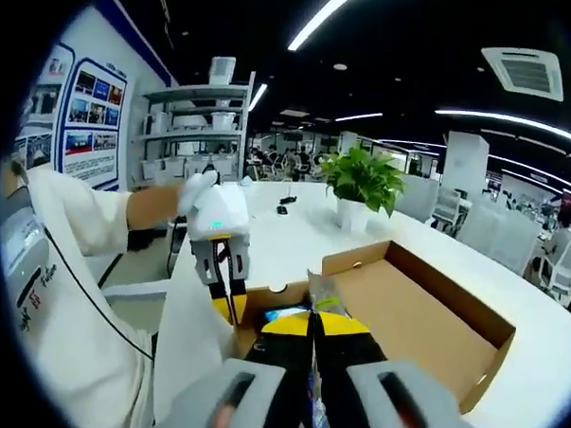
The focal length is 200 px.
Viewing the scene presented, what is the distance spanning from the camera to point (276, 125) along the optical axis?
5026 mm

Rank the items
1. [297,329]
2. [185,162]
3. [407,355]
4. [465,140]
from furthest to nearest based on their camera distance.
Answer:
[465,140] → [185,162] → [407,355] → [297,329]

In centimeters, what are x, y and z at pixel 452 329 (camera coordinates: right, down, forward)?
(22.7, 16.0, 16.7)

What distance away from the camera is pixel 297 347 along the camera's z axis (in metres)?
0.067

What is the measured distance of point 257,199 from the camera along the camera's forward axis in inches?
47.15

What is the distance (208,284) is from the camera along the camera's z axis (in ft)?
0.804

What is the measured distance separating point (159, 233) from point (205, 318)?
2383mm

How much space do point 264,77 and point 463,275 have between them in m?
4.250

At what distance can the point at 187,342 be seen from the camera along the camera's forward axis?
25.7 cm

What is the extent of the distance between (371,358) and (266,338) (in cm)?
4.5

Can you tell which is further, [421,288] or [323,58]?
[323,58]

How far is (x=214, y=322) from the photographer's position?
314 millimetres

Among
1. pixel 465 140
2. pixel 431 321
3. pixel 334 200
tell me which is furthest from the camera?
pixel 465 140

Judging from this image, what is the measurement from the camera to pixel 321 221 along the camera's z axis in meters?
0.885

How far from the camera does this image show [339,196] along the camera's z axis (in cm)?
76.0

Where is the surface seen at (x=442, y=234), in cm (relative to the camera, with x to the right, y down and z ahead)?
(83.5, 10.1, 81.8)

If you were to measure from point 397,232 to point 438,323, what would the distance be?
69.6 cm

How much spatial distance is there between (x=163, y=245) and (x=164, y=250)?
125 millimetres

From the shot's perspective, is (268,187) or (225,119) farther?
(225,119)

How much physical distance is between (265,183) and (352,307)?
1574 millimetres

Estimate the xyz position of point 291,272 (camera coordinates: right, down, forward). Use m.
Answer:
(0.013, 0.149, 0.496)

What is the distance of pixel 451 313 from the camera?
0.191 m
